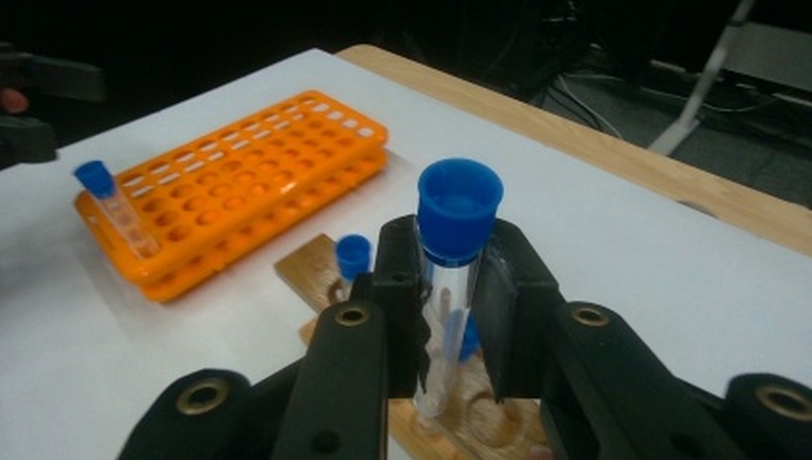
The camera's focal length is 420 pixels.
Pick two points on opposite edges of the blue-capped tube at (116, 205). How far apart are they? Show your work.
Actual size ≈ 7.5 cm
Edge pixels: (84, 163), (153, 255)
Apparent size = √((153 - 84)² + (255 - 163)²) = 115 px
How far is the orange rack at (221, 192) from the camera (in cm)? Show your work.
Actual size ≈ 23.9 cm
Edge pixels: (108, 254), (374, 121)
Apparent size = √((374 - 108)² + (254 - 121)²) = 297 px
Distance from the camera = focal length × actual size / apparent size = 420 × 23.9 / 297 = 33.8 cm
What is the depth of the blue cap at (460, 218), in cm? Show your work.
Actual size ≈ 1.8 cm
Edge pixels: (460, 160), (460, 263)
Apparent size = 263 - 160 = 103 px
Distance from the camera = focal length × actual size / apparent size = 420 × 1.8 / 103 = 7.3 cm
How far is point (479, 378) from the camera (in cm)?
18.0
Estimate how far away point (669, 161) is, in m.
0.457
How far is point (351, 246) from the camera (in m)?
0.183
